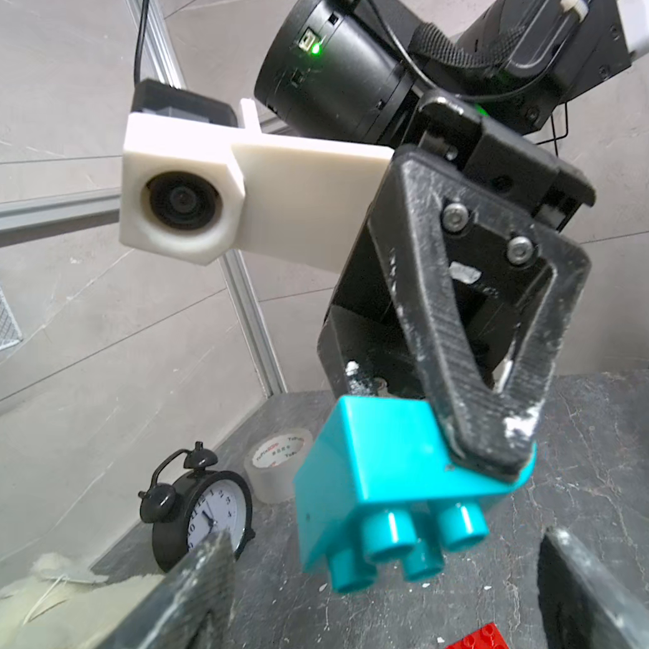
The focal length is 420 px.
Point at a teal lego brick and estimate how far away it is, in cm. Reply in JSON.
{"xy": [387, 503], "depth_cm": 6.9}
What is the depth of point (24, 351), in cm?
53.7
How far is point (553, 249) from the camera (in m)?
0.121
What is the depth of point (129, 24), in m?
0.721
